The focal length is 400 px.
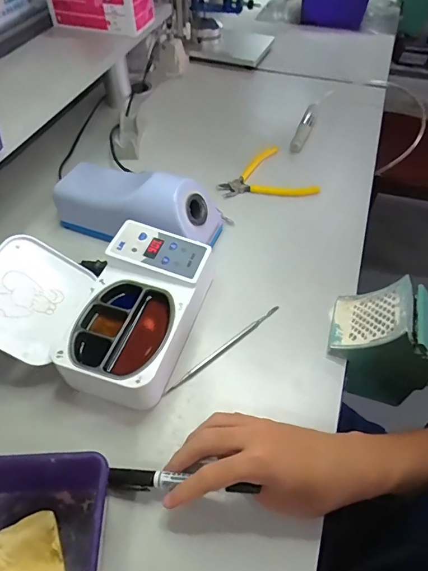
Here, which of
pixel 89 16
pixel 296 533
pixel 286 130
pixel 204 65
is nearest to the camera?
pixel 296 533

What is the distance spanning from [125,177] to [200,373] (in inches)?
10.35

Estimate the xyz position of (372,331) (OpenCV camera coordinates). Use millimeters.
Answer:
(166, 48, 417)

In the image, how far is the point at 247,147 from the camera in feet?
4.183

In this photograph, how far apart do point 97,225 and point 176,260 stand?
154mm

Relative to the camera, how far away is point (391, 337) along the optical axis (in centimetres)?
39.0

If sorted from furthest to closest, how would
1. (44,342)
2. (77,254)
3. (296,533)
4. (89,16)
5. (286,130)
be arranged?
(286,130) > (89,16) > (77,254) > (44,342) > (296,533)

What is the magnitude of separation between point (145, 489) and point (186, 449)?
1.94 inches

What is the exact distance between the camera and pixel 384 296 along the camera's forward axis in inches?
16.99

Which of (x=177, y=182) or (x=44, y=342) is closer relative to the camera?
(x=44, y=342)

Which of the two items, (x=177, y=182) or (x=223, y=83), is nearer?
(x=177, y=182)

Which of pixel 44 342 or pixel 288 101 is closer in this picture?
pixel 44 342

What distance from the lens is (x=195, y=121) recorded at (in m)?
1.195

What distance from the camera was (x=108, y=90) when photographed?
2.620 feet

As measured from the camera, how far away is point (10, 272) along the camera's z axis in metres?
0.428

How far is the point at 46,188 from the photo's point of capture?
0.639m

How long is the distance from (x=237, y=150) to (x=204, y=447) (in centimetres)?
111.7

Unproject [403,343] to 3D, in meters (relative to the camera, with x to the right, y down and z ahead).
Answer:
(0.185, 0.057, 0.389)

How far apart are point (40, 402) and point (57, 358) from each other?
64 millimetres

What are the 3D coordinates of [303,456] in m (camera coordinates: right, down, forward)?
(0.070, 0.134, 0.314)

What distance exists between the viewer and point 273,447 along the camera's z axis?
0.317 m

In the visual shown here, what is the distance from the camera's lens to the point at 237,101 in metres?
1.114

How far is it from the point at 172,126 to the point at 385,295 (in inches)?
38.12
